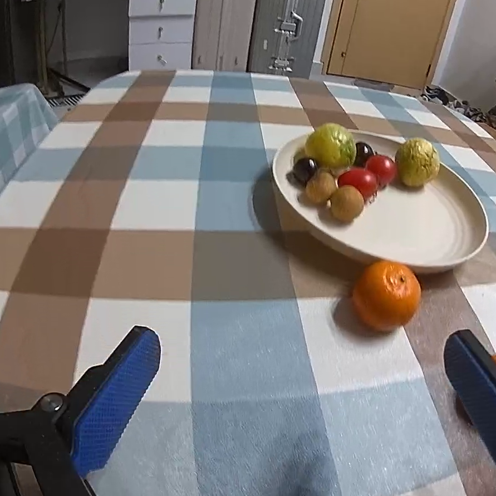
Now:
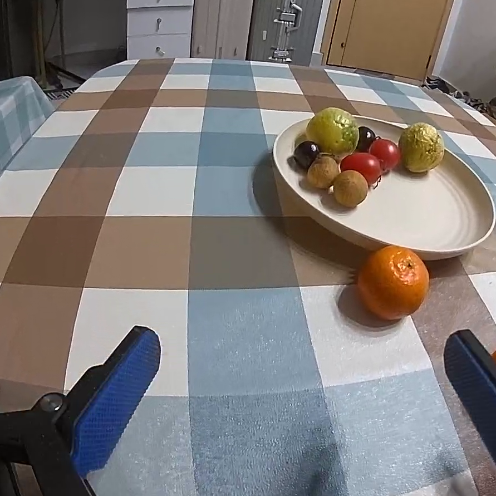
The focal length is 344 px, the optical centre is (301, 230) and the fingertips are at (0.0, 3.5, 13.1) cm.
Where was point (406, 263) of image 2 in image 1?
[399, 277]
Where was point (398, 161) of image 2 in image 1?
[394, 176]
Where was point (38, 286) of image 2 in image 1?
[45, 296]
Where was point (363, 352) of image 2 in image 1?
[357, 361]
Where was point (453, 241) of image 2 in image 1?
[447, 255]
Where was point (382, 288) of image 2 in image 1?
[375, 300]
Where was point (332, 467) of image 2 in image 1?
[326, 471]
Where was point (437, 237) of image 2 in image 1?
[432, 251]
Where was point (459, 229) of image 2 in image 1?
[453, 242]
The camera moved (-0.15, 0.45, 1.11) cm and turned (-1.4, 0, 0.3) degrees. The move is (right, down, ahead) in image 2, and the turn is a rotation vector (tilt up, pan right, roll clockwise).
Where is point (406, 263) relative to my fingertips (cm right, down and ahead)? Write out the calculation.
In image 1: (399, 277)
Lens distortion: small
Without the rotation = (399, 277) rotated by (1.4, 0, -0.3) degrees = (399, 268)
Disparity in x = 399 - 406 = -7 px, too small to triangulate
Depth ≈ 21.3 cm
Right of the camera ≈ 6.8 cm
Down from the camera ≈ 2.1 cm
Offset = (right, down, depth) - fingertips = (6.8, 2.1, 21.3) - (0.0, 3.5, 13.1) = (6.8, -1.4, 8.2) cm
If I closed now, would that point be between the fingertips? no
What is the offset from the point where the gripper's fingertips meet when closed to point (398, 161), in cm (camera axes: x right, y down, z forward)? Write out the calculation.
In image 1: (394, 176)
Lens distortion: small
Without the rotation = (394, 176) rotated by (1.4, 0, -0.3) degrees = (394, 167)
Disparity in y = 167 - 161 = 6 px, too small to triangulate
Depth ≈ 35.2 cm
Right of the camera ≈ 10.3 cm
Down from the camera ≈ -7.4 cm
Offset = (right, down, depth) - fingertips = (10.3, -7.4, 35.2) - (0.0, 3.5, 13.1) = (10.3, -10.9, 22.1) cm
If I closed now, would that point be between the fingertips? no
